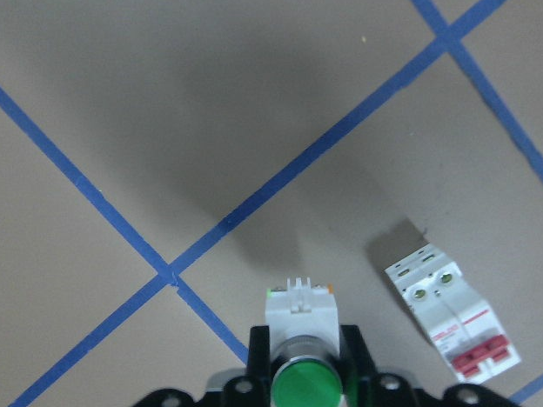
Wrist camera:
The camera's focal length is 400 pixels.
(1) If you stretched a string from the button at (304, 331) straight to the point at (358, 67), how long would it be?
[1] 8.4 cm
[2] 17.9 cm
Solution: [2]
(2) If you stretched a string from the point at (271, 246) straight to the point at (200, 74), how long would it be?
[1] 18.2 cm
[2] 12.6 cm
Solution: [2]
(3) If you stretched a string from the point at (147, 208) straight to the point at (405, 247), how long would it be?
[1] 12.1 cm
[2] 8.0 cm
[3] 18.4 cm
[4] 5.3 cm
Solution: [3]
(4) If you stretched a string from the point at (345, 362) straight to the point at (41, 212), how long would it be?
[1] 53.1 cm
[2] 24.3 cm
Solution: [2]
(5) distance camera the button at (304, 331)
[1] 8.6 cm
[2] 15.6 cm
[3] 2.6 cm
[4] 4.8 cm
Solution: [2]
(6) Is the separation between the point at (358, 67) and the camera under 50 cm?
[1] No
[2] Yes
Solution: [2]
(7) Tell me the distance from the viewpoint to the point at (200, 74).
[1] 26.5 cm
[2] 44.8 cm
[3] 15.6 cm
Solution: [1]
